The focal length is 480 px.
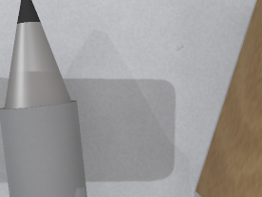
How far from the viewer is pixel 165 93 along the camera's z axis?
0.130 meters

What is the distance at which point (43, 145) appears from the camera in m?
0.109

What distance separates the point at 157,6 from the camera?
12.9 cm

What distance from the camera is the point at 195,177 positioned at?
13.2cm

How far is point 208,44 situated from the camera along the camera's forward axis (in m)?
0.131
